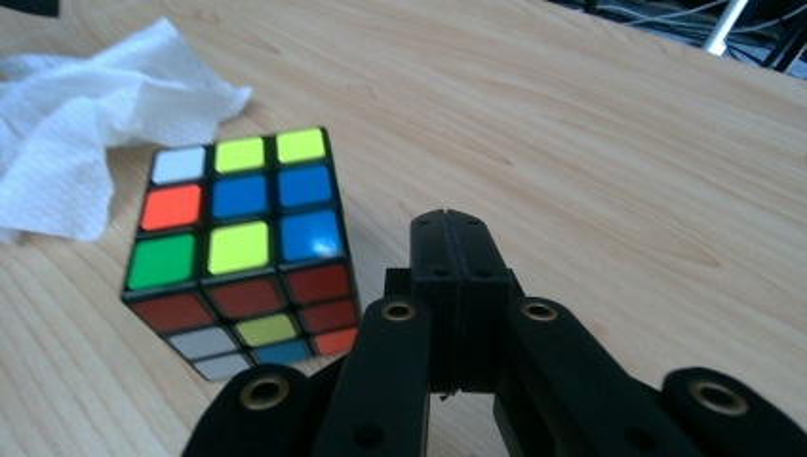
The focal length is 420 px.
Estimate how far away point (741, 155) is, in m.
0.216
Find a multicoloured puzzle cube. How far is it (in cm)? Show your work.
Position in the image: (238, 288)
Edge pixels: (128, 275), (345, 237)
Apparent span = sqrt((345 - 128)^2 + (275 - 237)^2) = 220 px
Physical span ≈ 5.3 cm
Depth = focal length * physical span / apparent span = 420 * 5.3 / 220 = 10.1 cm
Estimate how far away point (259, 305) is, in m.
0.111
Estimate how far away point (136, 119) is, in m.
0.193
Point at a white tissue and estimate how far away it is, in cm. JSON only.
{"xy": [141, 94], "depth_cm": 19.2}
